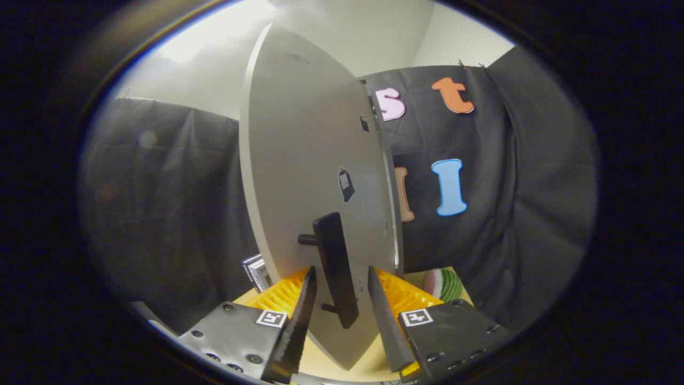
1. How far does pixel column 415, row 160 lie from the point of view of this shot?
The camera is 78.4 cm from pixel column 415, row 160.
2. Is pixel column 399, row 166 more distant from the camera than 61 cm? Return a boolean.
true
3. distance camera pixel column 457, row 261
It's 75.7 cm away.
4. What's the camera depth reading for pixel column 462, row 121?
Somewhere near 62.4 cm.
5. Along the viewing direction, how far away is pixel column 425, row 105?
Around 69.1 cm.
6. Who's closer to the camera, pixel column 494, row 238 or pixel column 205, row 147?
The nearer one is pixel column 494, row 238.
